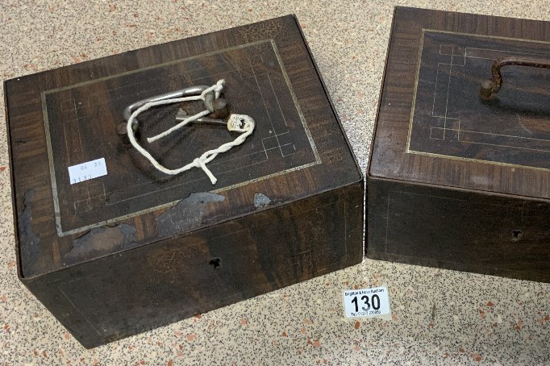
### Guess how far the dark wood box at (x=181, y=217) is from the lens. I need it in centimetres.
~72 cm.

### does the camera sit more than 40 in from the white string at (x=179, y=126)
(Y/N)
N.

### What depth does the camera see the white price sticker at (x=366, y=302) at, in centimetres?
~86 cm.

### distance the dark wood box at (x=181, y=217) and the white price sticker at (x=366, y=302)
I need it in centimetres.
~23 cm.

